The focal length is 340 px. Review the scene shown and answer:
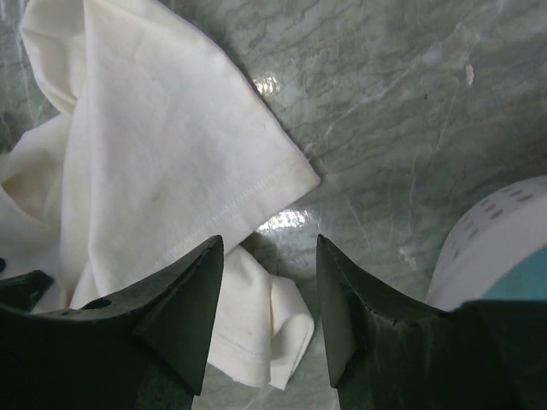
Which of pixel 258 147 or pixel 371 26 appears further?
pixel 258 147

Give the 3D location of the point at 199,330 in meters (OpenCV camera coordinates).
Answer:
(-0.026, 0.041, 0.107)

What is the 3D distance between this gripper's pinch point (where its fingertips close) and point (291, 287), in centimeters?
6.4

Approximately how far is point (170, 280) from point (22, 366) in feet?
0.177

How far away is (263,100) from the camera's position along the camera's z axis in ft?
0.606

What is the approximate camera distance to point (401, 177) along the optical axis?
180mm

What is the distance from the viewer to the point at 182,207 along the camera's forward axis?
187mm

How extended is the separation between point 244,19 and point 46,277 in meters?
0.207

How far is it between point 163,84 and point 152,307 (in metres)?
0.140

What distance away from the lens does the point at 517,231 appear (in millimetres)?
93

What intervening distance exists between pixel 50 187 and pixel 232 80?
0.156m

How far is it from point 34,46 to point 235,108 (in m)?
0.119

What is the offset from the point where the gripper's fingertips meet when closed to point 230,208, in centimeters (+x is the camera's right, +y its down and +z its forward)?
(-2.5, -1.5, 5.3)

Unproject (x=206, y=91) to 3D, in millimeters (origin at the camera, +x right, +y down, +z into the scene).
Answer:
(-41, -62, 186)

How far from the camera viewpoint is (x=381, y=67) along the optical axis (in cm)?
16.7

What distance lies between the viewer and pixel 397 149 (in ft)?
0.579

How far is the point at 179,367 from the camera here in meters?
0.087

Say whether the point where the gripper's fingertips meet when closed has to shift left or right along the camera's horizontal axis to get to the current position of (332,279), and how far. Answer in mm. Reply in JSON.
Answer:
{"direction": "right", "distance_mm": 21}

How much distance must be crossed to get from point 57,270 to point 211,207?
127mm

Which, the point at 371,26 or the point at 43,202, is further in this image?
the point at 43,202

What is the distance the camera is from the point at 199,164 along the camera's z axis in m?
0.191

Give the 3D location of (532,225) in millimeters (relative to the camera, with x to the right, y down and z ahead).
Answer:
(69, 6, 92)

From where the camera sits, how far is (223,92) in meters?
0.186

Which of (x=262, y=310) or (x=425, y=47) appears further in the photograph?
(x=262, y=310)

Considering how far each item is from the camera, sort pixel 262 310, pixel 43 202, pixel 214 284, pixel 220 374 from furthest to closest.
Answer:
1. pixel 220 374
2. pixel 43 202
3. pixel 262 310
4. pixel 214 284

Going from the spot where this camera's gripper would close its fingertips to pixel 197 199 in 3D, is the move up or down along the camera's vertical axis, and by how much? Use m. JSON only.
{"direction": "up", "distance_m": 0.021}

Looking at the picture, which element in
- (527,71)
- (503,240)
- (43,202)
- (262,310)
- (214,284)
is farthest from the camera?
(43,202)
